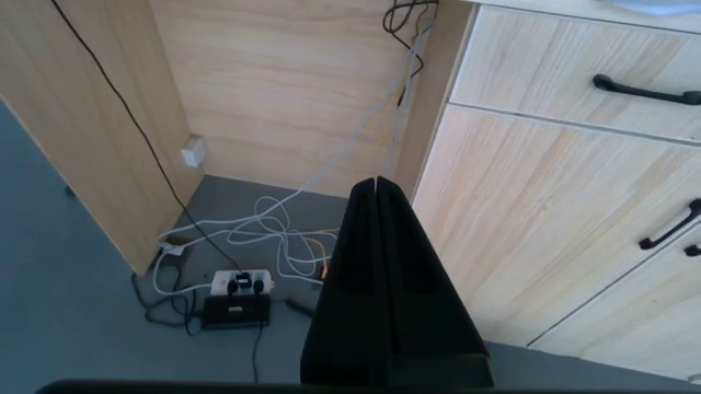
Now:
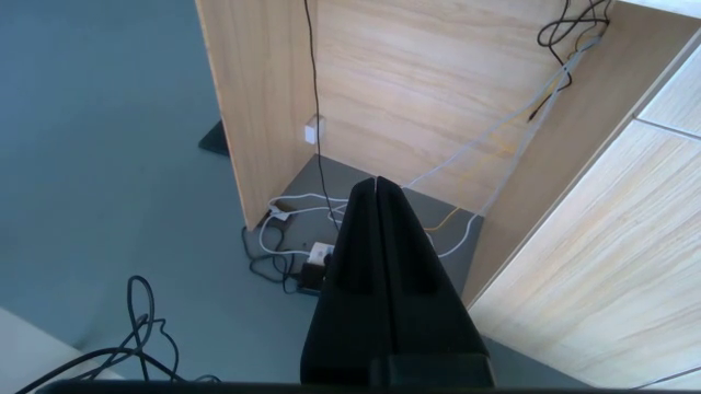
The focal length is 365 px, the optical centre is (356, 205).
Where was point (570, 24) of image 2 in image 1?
[407, 8]
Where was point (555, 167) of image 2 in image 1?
[415, 154]
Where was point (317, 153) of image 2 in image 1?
[207, 174]
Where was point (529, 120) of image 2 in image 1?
[398, 106]
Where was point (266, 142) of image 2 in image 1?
[130, 179]
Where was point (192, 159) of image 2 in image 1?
[61, 209]
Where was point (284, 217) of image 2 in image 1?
[179, 251]
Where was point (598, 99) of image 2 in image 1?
[433, 82]
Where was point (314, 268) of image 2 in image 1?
[218, 300]
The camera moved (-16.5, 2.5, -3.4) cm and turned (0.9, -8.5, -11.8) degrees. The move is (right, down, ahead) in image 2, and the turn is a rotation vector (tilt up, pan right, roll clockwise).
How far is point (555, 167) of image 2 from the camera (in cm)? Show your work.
Match in image 1: (415, 154)
Lens distortion: small
Corrected for the turn = (415, 154) rotated by (-0.9, 8.5, 11.8) degrees = (481, 177)
Disparity in x = 481 - 555 = -74 px
Pixels from centre = 481 - 356 = 125 px
Depth = (focal length * move right - pixels from centre * move ahead) / disparity = (365 * (-16.5) - 125 * (-3.4)) / (-74) = (-6022.5 - (-425)) / (-74) = -5597.5 / (-74) = 75.6 cm
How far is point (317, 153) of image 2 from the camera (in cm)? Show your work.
Match in image 1: (207, 174)
Lens distortion: small
Corrected for the turn = (207, 174) rotated by (-0.9, 8.5, 11.8) degrees = (275, 158)
Disparity in x = 275 - 317 = -42 px
Pixels from centre = 275 - 356 = -81 px
Depth = (focal length * move right - pixels from centre * move ahead) / disparity = (365 * (-16.5) - (-81) * (-3.4)) / (-42) = (-6022.5 - 275.4) / (-42) = -6297.9 / (-42) = 149.9 cm
